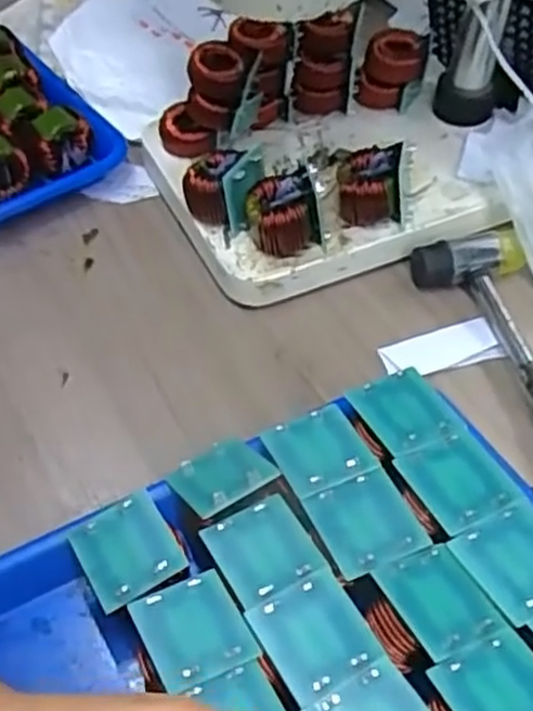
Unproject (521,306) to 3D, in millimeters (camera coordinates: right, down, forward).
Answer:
(166, -30, 542)

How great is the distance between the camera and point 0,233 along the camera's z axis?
1.887 ft

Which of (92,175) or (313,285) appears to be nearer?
(313,285)

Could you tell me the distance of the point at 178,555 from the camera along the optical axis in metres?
0.350

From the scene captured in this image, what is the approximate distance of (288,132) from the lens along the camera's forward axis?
0.615 m

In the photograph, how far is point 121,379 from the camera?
1.584 ft

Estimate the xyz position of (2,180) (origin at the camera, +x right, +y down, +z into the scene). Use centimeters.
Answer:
(-19.8, -13.0, 56.4)

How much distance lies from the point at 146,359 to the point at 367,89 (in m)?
0.285

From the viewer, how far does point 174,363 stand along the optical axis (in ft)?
1.616

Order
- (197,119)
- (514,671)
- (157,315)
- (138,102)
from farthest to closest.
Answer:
(138,102)
(197,119)
(157,315)
(514,671)

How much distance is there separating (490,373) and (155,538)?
0.250 meters

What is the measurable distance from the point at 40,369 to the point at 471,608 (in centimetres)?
29.6

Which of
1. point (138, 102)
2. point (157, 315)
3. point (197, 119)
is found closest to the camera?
point (157, 315)

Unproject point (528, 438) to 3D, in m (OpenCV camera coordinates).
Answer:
(0.151, 0.050, 0.471)

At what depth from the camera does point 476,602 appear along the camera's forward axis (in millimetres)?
349

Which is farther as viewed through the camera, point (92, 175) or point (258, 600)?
point (92, 175)

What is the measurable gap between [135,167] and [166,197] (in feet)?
0.141

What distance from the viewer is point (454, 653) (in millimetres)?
330

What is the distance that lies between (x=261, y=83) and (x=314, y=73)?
43 mm

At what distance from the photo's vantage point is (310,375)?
1.610 feet

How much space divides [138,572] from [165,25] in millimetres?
497

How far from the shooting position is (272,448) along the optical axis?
40.0 cm

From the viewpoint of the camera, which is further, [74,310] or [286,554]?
[74,310]
